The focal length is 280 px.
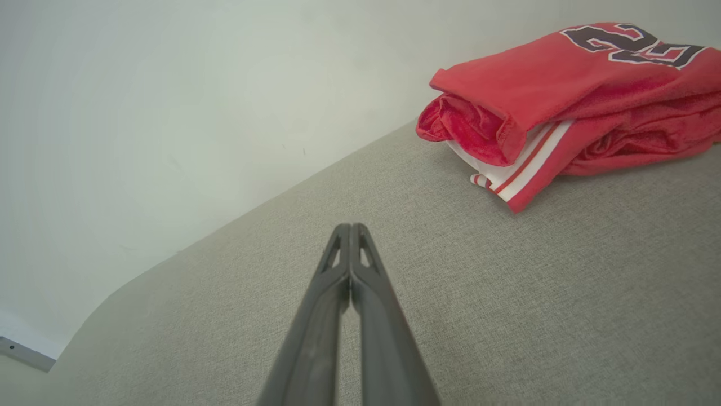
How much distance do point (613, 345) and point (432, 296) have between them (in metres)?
0.102

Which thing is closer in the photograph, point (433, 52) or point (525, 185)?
point (525, 185)

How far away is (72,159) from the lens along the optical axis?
0.577m

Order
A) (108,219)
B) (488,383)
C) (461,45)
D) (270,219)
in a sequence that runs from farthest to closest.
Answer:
1. (108,219)
2. (461,45)
3. (270,219)
4. (488,383)

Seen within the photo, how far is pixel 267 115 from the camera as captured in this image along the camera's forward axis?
562 mm

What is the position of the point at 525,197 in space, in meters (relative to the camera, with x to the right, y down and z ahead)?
(0.120, -0.003, 0.200)

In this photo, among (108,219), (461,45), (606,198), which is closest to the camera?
(606,198)

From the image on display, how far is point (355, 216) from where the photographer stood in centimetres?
30.5

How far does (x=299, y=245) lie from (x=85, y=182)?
63.4cm

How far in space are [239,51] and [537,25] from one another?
553 millimetres

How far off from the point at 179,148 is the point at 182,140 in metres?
0.021

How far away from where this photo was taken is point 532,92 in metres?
0.200

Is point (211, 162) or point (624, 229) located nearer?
point (624, 229)

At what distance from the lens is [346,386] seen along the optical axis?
183 mm

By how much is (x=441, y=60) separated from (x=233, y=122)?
1.410ft

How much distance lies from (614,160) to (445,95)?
132 mm

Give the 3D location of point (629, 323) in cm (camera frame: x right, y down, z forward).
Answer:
(14.3, 6.4, 14.0)

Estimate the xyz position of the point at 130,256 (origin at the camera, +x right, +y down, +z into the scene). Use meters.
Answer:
(-0.608, 0.145, 0.719)

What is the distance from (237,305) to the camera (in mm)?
294

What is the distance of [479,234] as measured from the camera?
0.715 ft

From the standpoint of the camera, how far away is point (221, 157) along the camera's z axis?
600 mm

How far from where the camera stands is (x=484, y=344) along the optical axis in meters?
0.167
